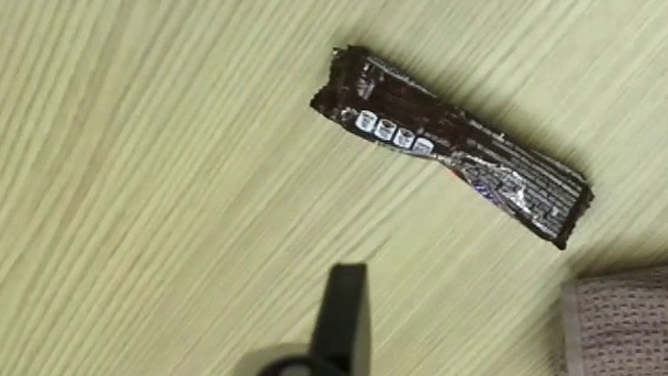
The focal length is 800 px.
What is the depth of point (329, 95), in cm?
33.1
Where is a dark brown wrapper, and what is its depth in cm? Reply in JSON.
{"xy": [370, 98], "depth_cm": 32.9}
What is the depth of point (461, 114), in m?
0.333
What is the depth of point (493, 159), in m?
0.332
